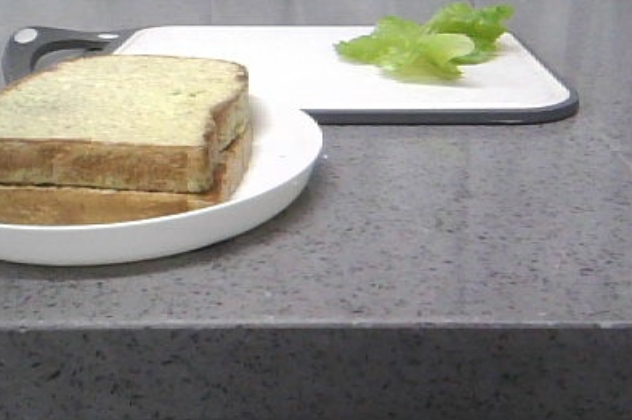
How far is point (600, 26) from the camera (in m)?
0.871
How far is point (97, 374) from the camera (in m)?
0.265
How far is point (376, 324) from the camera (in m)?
0.260
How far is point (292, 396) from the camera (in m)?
0.270
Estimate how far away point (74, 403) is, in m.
0.270
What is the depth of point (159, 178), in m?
0.297
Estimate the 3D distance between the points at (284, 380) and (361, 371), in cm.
2.6
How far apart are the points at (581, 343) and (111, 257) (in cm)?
16.5
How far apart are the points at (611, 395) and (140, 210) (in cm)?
18.2
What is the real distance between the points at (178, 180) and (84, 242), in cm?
4.3
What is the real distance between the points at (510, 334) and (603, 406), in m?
0.045
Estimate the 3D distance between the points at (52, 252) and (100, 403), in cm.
5.5
